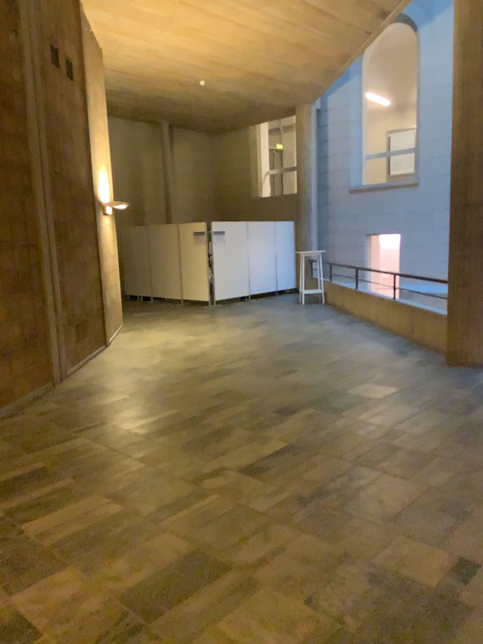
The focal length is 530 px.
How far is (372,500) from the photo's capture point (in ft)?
10.0

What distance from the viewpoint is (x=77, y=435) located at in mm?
4250

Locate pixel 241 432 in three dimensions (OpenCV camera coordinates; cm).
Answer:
(1, 94, 423)

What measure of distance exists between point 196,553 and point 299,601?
0.59m

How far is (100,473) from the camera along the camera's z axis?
3.55 meters

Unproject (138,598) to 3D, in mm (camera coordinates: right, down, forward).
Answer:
(-441, 1225, 2295)

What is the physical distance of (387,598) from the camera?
7.38 ft

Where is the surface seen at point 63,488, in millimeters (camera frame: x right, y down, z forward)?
(-1116, 1088, 3344)

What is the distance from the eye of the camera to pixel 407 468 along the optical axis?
345 centimetres

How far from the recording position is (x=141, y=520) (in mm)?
2924

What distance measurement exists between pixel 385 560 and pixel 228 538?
0.77 m

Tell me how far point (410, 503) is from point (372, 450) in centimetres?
76

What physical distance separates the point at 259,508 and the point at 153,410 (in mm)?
2042

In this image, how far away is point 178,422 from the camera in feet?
14.8

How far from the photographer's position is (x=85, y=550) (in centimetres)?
266

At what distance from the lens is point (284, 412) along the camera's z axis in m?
4.66
